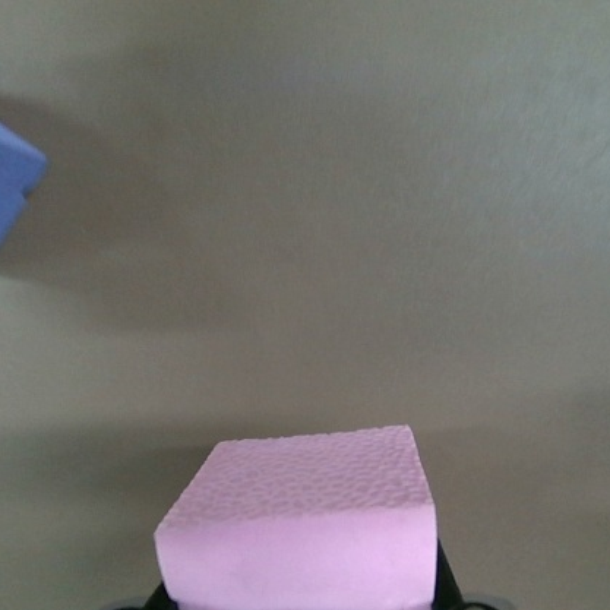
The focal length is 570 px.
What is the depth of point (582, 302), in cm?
23.5
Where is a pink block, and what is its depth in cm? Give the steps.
Position in the image: (296, 544)
Edges: (160, 564), (435, 564)
Size in the image = 435 - 160 = 275 px
Actual size ≈ 6.1 cm
Depth = focal length · actual size / size in the image = 570 · 6.1 / 275 = 12.6 cm
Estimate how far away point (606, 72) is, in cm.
22.7
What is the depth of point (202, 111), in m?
0.234
